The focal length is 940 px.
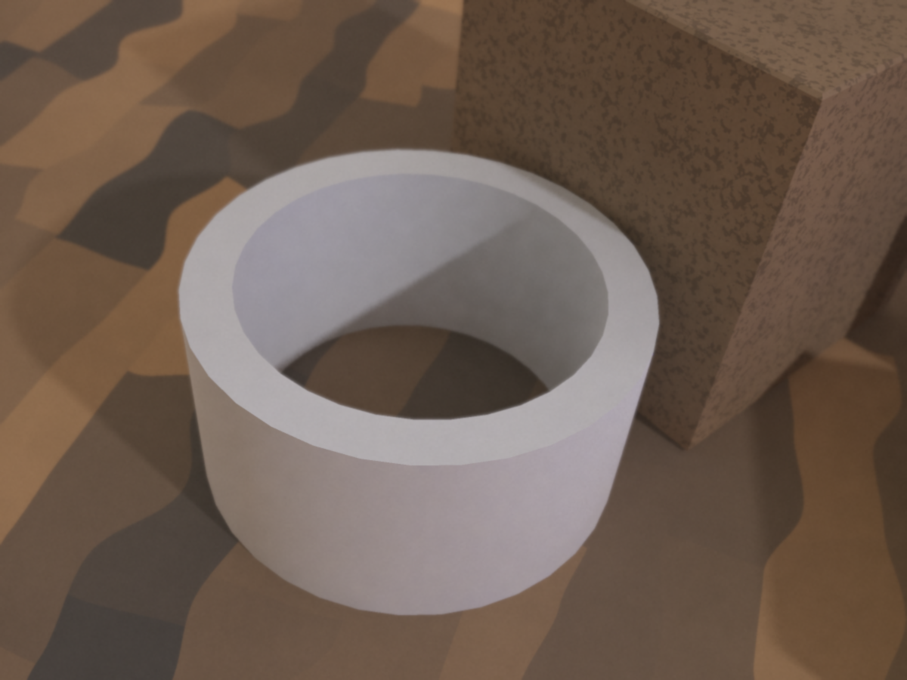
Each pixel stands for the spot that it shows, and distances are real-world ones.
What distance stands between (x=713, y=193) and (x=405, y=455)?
8.3cm

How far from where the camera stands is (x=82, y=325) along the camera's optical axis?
243 millimetres

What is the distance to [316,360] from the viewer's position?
240 millimetres

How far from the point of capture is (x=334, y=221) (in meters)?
0.221

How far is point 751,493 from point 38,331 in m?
0.180

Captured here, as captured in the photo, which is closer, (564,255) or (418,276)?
(564,255)

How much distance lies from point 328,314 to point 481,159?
0.055 m

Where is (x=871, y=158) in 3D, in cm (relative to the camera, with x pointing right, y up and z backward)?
(8.6, 3.7, -19.4)

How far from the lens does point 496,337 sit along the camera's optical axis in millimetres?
247

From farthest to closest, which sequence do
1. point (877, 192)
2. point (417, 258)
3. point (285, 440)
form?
point (417, 258)
point (877, 192)
point (285, 440)

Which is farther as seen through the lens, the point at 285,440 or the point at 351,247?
the point at 351,247

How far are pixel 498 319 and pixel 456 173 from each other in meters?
0.042

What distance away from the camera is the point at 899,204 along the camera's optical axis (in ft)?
0.737

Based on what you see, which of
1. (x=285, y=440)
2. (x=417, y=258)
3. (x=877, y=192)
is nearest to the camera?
(x=285, y=440)

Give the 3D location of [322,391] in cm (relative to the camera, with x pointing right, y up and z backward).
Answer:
(-3.2, -1.3, -23.3)

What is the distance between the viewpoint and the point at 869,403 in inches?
9.61

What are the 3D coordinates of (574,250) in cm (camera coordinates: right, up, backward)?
(2.7, 2.0, -20.9)

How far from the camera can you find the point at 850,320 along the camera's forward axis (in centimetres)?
25.6

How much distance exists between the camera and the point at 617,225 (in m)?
0.213

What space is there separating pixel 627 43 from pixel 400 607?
122mm

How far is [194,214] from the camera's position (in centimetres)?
28.0

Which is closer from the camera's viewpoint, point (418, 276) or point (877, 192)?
point (877, 192)

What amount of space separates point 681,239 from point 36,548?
0.489 ft
